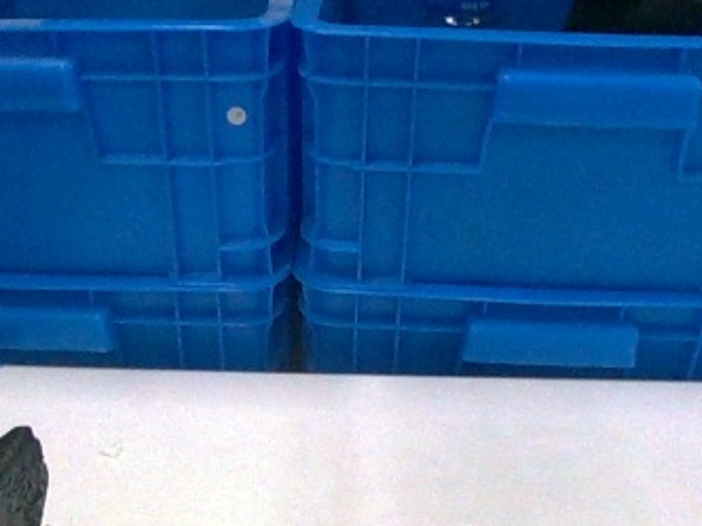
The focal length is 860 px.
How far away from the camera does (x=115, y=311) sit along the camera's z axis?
51.6 cm

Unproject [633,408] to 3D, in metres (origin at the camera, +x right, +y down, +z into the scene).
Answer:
(0.163, 0.085, 0.499)

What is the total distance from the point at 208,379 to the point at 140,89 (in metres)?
0.177

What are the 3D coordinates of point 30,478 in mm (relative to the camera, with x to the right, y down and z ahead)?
(-36, 24, 94)

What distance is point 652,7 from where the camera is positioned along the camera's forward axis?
2.065 feet

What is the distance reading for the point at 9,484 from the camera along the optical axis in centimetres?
8.7

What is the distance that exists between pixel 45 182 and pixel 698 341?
39.8 cm

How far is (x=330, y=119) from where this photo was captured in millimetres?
461

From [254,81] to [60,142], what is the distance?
11.2 cm

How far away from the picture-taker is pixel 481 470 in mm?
454

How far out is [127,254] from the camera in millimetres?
498

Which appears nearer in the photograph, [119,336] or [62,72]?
[62,72]

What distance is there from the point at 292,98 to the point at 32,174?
0.152 m

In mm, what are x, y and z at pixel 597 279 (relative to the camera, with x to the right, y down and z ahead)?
(145, 10, 509)

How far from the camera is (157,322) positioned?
0.519 m

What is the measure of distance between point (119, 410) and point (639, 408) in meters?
0.300

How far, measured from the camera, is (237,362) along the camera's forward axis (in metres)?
0.537

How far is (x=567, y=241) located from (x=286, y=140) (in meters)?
0.172

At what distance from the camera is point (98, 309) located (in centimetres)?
50.9
